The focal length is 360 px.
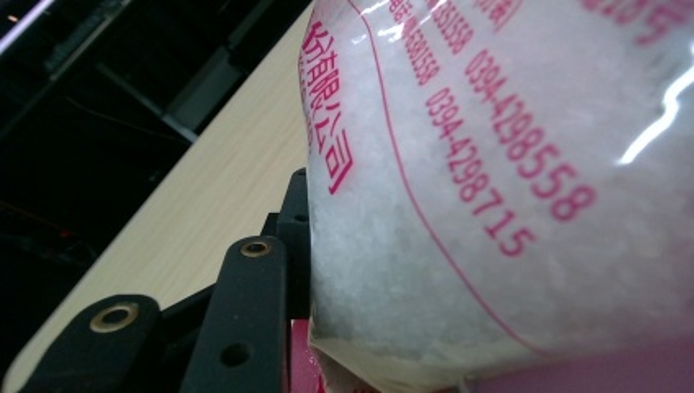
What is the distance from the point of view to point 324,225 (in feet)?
0.254

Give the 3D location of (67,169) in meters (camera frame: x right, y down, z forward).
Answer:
(-1.142, -0.112, 1.442)

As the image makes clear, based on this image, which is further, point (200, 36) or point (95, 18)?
point (200, 36)

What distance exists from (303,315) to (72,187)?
5.927ft

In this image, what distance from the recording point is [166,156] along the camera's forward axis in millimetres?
1704

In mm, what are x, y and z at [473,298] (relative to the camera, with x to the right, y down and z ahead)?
(20, 16, 55)

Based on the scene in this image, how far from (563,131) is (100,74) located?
5.559ft

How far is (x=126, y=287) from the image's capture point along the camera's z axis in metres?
0.344

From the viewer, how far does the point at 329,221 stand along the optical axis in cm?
7.6

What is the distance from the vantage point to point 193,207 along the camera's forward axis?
35.5 cm

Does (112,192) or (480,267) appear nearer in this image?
(480,267)

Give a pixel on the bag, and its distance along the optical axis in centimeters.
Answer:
[506, 189], 5.1 centimeters

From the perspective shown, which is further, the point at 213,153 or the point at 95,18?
the point at 95,18

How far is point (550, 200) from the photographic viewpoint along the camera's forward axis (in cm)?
4.8

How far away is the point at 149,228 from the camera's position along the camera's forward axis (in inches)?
15.22

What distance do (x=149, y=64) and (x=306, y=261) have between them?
174.8cm

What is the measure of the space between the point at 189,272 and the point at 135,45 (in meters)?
1.547

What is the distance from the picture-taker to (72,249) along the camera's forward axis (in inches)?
60.84
